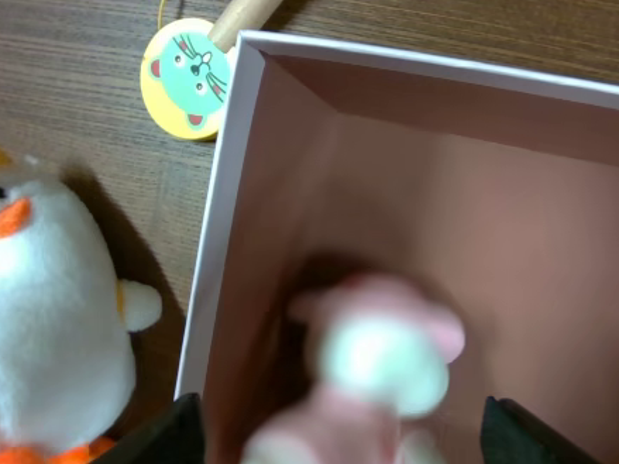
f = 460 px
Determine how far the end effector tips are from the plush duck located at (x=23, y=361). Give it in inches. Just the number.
5.4
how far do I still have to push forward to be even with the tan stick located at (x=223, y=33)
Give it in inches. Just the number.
5.3
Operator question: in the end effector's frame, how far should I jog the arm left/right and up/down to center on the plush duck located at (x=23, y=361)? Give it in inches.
left 4.7, down 1.3
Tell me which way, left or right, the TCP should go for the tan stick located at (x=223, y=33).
left
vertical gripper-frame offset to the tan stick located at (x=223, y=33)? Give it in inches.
up 2.9
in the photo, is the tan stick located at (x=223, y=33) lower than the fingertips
no
